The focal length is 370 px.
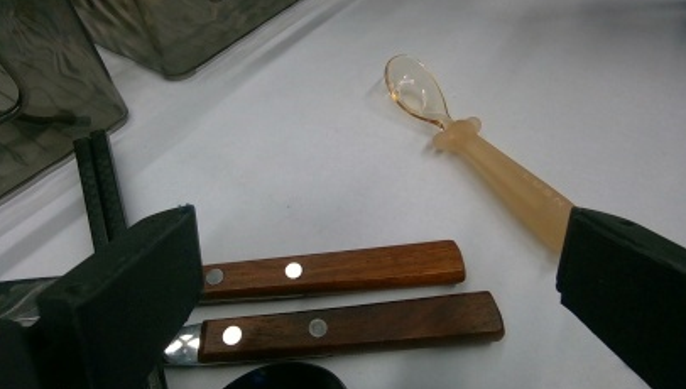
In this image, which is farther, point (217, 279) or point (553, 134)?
point (553, 134)

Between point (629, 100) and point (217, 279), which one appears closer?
point (217, 279)

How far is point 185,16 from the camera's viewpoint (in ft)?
0.619

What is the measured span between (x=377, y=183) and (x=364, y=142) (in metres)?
0.027

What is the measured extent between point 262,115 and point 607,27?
260 mm

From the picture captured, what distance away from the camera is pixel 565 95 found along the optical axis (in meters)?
0.213

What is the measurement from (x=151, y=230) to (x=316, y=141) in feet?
0.386

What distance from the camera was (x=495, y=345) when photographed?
0.125 m

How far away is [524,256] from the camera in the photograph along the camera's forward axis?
0.481 ft

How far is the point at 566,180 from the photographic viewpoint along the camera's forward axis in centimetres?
17.3

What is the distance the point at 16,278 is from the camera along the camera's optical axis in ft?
0.439

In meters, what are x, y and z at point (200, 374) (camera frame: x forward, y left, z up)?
(0.115, 0.045, -0.057)

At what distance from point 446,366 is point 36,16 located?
19.1 cm

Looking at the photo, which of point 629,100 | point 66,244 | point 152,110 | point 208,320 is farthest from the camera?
point 629,100

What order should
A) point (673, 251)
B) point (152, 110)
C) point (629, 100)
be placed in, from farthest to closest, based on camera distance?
point (629, 100)
point (152, 110)
point (673, 251)

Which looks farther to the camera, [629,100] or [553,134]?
[629,100]

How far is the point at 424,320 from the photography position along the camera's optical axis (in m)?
0.118

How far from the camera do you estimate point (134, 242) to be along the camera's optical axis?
0.068m

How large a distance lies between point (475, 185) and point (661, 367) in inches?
4.47

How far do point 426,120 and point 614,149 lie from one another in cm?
9.8

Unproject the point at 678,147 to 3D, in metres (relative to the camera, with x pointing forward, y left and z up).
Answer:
(0.189, -0.176, 0.024)

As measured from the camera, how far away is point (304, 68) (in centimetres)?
21.9

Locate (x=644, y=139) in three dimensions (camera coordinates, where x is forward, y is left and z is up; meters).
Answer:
(0.193, -0.161, 0.029)
